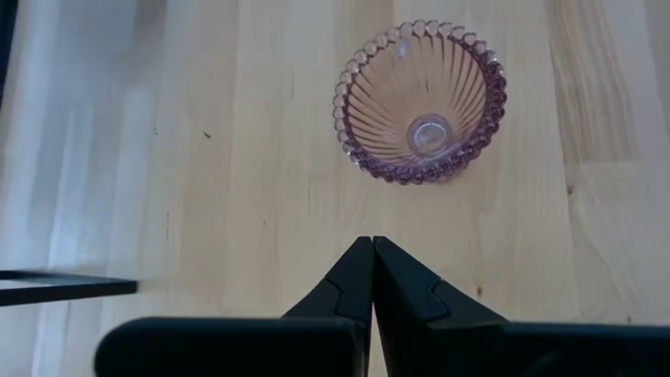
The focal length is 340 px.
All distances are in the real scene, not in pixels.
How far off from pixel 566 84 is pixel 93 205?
41.4 cm

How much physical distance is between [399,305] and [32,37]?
23.43 inches

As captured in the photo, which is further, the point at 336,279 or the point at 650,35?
the point at 650,35

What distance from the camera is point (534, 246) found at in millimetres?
191

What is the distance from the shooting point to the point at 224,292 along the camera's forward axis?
0.263 metres

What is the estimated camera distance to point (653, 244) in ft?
0.563

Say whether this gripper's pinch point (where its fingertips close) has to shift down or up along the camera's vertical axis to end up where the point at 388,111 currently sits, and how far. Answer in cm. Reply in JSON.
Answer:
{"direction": "up", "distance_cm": 5.7}

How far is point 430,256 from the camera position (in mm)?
211

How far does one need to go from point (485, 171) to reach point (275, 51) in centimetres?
19.2

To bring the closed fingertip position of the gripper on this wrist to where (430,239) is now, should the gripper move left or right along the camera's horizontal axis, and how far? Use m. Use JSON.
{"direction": "right", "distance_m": 0.048}

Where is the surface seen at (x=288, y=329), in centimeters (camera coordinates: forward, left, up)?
(3.5, 0.5, -1.4)

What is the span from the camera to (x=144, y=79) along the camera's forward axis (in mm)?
341

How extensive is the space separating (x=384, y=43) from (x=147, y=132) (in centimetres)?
27.4

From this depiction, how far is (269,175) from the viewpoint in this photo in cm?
26.5

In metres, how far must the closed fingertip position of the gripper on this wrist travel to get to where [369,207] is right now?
0.122

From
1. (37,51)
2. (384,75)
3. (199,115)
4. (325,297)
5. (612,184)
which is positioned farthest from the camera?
(37,51)

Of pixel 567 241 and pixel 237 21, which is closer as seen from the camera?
pixel 567 241

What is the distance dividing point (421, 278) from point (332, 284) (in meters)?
0.020

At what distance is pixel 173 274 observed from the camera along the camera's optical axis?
11.24 inches

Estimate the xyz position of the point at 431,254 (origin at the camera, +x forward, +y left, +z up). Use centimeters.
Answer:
(21.1, -5.8, -3.9)

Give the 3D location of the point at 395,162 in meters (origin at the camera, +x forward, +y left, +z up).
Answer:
(0.148, -0.025, 0.013)

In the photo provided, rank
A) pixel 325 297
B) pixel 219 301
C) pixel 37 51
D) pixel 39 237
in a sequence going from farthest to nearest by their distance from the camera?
pixel 37 51
pixel 39 237
pixel 219 301
pixel 325 297

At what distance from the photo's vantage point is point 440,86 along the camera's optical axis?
15.8 cm

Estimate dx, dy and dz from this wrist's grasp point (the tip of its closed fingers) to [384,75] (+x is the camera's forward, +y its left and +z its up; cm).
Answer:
(4.3, -1.1, 7.1)

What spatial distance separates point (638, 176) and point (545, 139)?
48 millimetres

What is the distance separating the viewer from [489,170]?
0.677 ft

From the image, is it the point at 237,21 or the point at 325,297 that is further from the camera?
the point at 237,21
